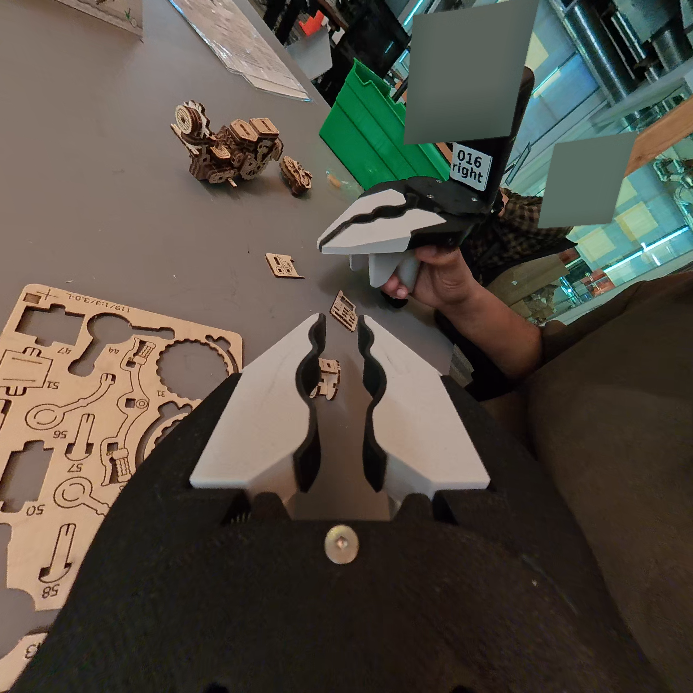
Using depth, how far is the spot at pixel [261, 2] from the spot at pixel [613, 80]?
4.710 m
Using depth, how far is the spot at pixel [75, 441] from the spot at pixel [381, 42]?
3.614 m
Using depth, how far is the spot at pixel [400, 305] from the spot at pixel [71, 309]?
0.291 m
